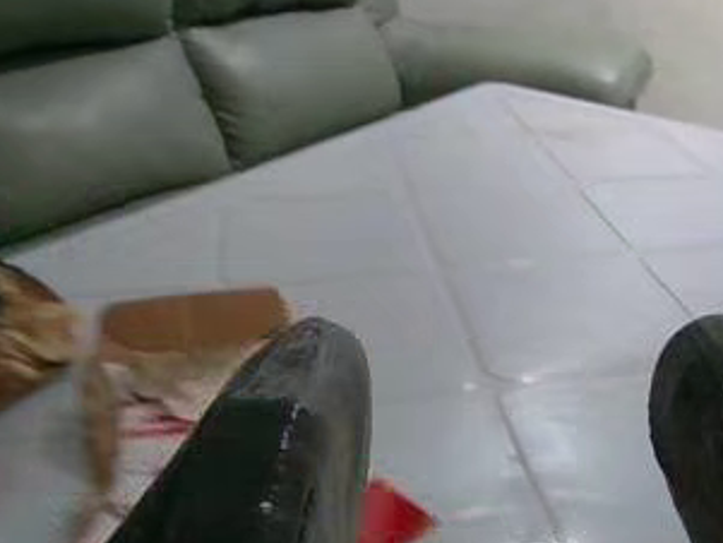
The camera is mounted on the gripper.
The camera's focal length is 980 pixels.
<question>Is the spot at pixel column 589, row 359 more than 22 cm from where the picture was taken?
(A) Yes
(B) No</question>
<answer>(A)</answer>
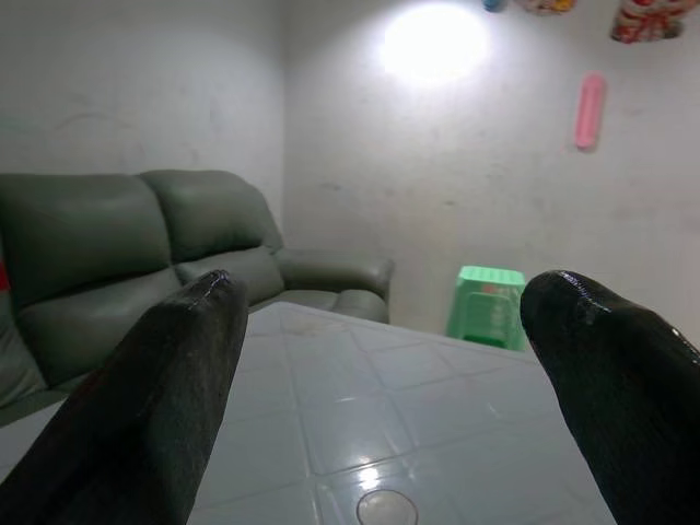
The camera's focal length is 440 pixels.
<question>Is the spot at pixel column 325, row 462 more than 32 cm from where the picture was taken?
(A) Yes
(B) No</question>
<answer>(A)</answer>
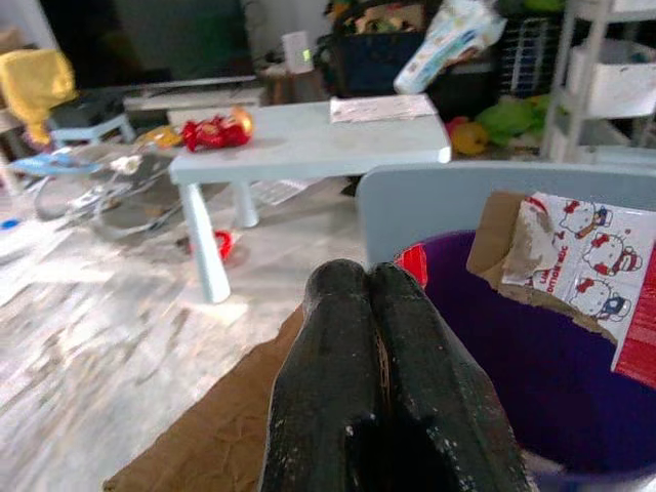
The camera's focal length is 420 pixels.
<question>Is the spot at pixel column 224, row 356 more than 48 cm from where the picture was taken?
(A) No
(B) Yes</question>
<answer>(B)</answer>
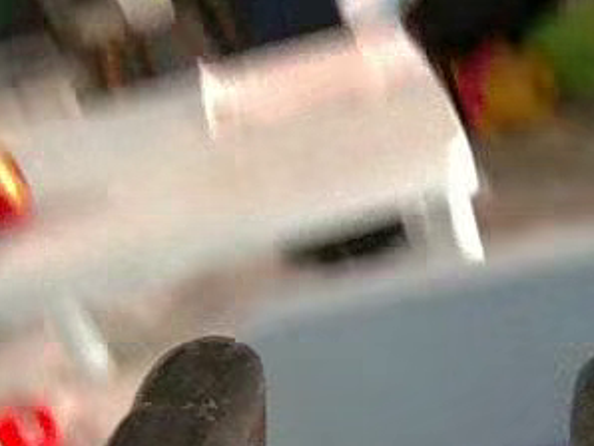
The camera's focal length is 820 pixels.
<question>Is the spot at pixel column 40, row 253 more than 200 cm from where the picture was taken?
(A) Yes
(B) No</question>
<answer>(B)</answer>
